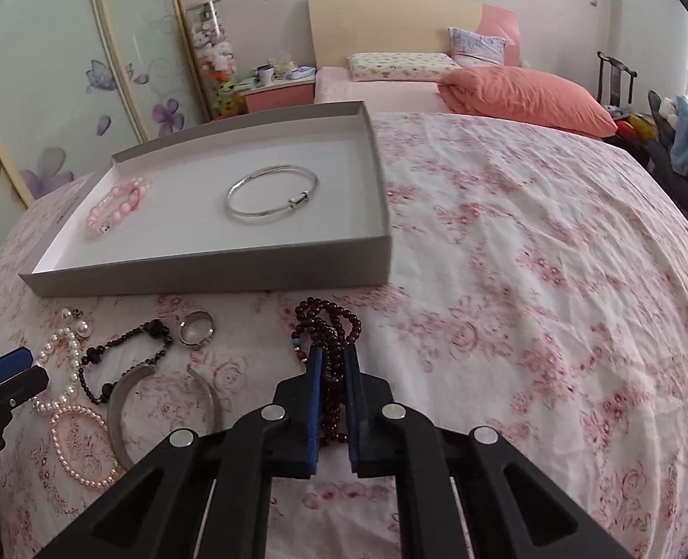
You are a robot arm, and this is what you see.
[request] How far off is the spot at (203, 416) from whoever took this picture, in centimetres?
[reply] The depth is 11.7 centimetres.
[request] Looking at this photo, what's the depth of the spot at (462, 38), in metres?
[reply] About 1.353 metres.
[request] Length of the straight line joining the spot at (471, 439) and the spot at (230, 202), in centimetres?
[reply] Roughly 22.2 centimetres.
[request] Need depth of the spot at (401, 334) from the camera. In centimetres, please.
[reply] I'd say 13.9 centimetres.
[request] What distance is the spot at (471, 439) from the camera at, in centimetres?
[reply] 6.4 centimetres from the camera.
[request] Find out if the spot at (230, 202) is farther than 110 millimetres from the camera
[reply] yes
